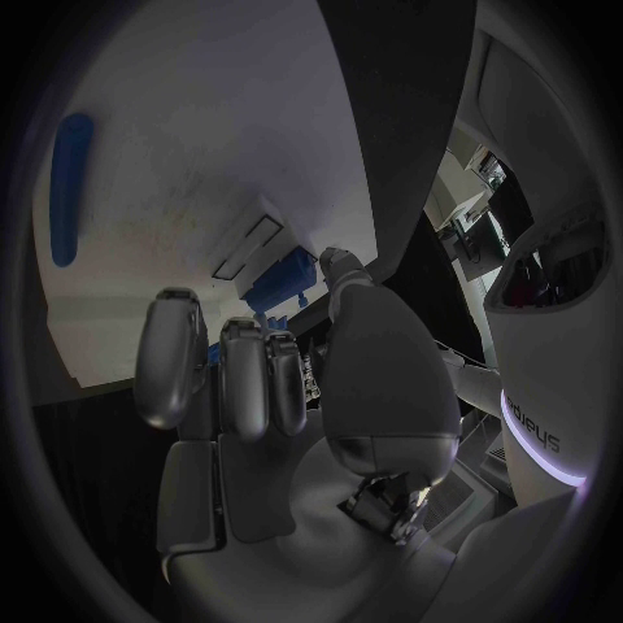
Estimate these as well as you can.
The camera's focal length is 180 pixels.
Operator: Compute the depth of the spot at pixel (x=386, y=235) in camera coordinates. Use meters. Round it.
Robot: around 0.25 m
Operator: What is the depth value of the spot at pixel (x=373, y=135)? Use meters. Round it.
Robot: around 0.09 m
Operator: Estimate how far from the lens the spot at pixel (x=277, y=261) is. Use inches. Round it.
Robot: around 5 in
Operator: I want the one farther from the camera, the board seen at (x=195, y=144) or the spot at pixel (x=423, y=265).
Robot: the spot at pixel (x=423, y=265)
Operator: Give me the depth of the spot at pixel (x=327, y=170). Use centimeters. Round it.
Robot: around 10 cm
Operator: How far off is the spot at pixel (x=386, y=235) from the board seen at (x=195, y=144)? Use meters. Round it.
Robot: around 0.27 m
